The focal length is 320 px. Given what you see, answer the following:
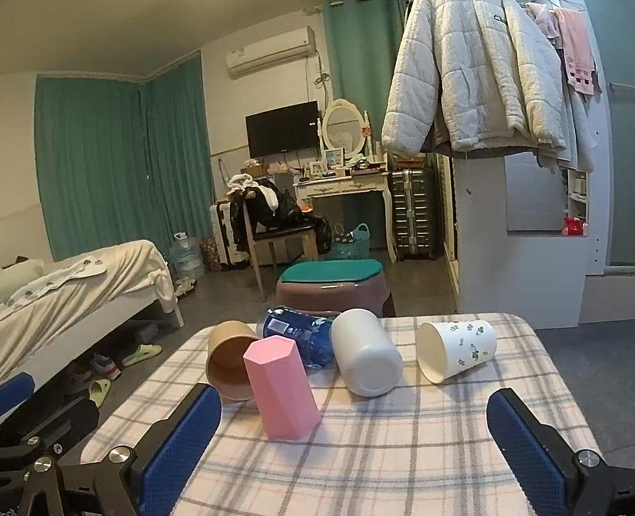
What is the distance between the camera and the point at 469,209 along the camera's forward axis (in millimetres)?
1145

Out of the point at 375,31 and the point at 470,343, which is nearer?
the point at 470,343

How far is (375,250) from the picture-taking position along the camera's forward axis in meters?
2.693

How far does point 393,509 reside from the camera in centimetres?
18.7

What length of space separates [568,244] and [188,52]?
12.978ft

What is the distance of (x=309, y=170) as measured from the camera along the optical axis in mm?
2722

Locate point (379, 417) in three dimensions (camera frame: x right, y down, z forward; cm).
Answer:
(6.2, 16.5, 29.9)

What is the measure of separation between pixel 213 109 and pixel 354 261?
114.91 inches

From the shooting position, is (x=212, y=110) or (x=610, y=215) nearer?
(x=610, y=215)

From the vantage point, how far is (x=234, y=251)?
9.756 feet

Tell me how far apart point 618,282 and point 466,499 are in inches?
60.09

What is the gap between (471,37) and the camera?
0.828m

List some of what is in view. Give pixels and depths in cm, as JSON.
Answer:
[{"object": "green cushion", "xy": [330, 274], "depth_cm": 93.4}]

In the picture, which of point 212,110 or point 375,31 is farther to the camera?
point 212,110

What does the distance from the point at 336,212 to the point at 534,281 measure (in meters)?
1.843

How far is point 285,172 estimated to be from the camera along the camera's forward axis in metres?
2.915

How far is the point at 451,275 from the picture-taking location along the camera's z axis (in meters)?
1.890

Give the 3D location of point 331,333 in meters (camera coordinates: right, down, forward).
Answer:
(0.017, 0.094, 0.395)
